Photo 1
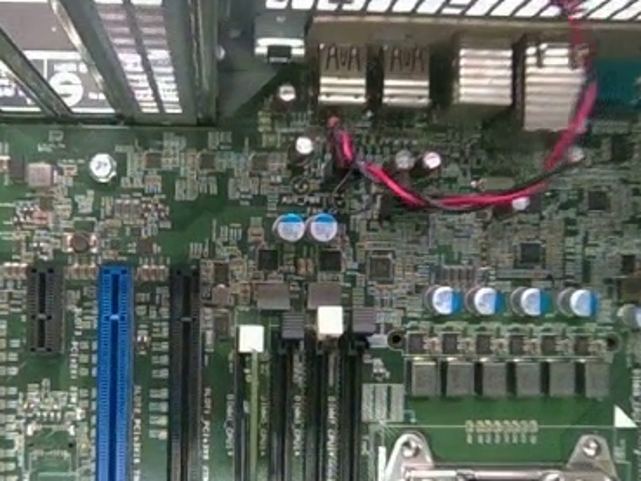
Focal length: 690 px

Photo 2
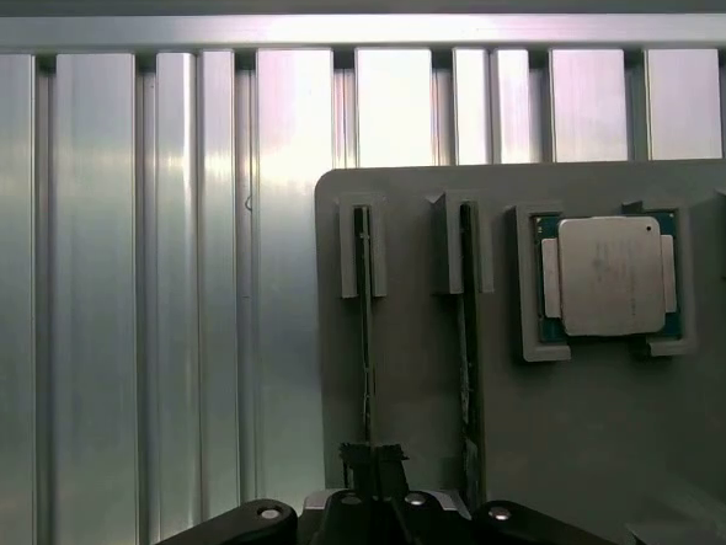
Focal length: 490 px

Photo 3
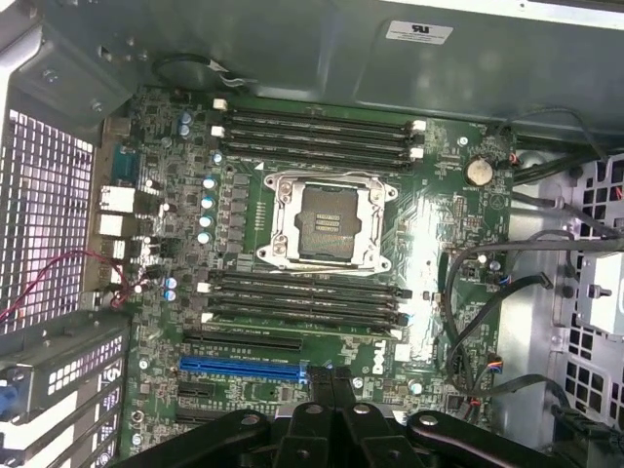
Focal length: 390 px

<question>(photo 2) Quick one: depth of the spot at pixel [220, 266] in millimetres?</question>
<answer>190 mm</answer>
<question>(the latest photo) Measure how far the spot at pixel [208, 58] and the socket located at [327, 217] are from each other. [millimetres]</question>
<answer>139 mm</answer>
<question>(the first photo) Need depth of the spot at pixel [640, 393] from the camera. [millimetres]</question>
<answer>224 mm</answer>
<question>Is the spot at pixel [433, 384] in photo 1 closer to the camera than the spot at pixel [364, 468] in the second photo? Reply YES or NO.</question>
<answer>NO</answer>
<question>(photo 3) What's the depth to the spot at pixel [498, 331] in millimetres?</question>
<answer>308 mm</answer>
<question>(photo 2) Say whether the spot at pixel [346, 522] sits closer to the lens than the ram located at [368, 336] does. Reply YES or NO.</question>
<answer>YES</answer>
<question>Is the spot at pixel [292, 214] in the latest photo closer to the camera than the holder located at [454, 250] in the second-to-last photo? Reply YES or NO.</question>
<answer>NO</answer>
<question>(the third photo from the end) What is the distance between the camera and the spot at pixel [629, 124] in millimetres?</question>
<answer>229 mm</answer>
